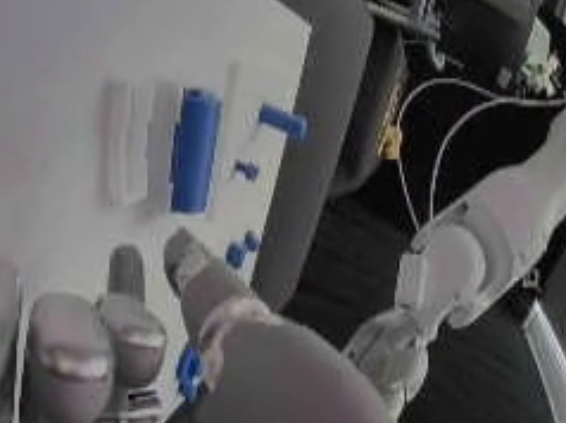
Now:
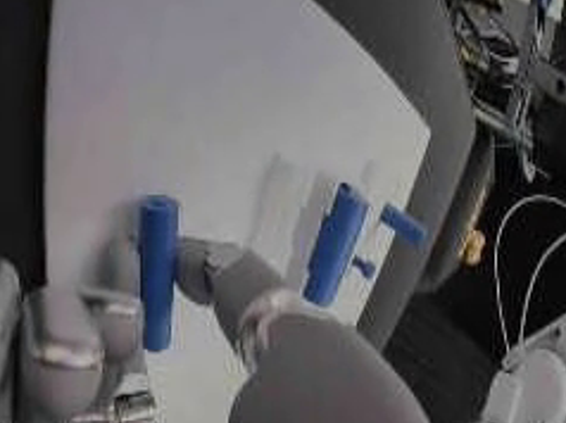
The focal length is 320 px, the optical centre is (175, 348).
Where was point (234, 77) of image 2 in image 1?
[44, 19]
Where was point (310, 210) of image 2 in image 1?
[159, 125]
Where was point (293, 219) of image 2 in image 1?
[147, 138]
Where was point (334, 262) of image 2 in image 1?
[196, 168]
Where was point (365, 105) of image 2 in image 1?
[215, 10]
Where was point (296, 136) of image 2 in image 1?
[131, 56]
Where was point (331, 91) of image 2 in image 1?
[167, 3]
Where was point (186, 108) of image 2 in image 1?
out of view
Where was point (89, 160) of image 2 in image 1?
out of view
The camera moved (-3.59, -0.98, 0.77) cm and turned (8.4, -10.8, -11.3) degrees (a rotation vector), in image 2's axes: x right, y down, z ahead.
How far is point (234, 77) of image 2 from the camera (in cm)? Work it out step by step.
Same point in image 1: (44, 19)
Lens distortion: too large to triangulate
Estimated depth ~ 11.0 cm
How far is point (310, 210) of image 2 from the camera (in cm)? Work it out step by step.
Same point in image 1: (159, 125)
Lens distortion: too large to triangulate
Estimated depth ~ 18.2 cm
